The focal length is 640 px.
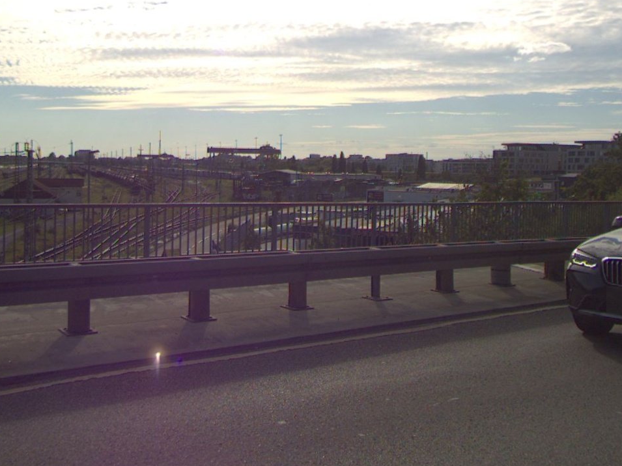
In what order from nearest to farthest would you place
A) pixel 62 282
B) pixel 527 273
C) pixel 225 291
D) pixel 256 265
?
1. pixel 62 282
2. pixel 256 265
3. pixel 225 291
4. pixel 527 273

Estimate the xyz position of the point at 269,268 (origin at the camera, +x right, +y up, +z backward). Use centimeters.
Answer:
(-45, -36, -692)

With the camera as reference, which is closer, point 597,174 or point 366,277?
point 366,277

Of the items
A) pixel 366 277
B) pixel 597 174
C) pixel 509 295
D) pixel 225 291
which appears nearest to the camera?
pixel 225 291

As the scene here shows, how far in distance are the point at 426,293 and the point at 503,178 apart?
62.6 ft

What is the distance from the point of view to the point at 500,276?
10138 mm

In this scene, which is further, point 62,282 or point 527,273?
point 527,273

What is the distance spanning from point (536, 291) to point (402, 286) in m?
1.86

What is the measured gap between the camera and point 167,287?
617cm

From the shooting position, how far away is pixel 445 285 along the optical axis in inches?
365

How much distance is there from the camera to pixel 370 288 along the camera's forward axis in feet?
27.8

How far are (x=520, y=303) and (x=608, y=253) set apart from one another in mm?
2270

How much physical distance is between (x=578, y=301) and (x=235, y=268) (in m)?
3.47

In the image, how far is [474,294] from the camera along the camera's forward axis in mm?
9092

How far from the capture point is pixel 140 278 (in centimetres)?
590

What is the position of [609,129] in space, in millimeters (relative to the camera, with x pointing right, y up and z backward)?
(24461, 8471, -57699)

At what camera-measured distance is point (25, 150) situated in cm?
5077

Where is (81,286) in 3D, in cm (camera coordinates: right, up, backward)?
(-204, -47, -552)

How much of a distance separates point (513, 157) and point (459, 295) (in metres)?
18.4

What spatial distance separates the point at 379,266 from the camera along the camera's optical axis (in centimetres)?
812

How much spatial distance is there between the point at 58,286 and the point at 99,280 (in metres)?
0.39

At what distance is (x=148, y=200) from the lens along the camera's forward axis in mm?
9098
